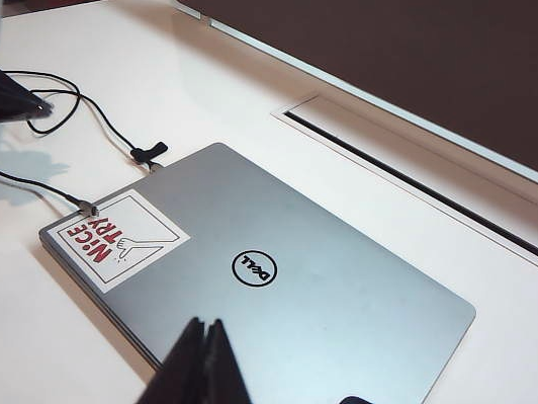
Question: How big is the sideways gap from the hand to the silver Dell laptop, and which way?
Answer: right by 6.9 centimetres

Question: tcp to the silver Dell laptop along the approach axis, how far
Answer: 19.2 centimetres

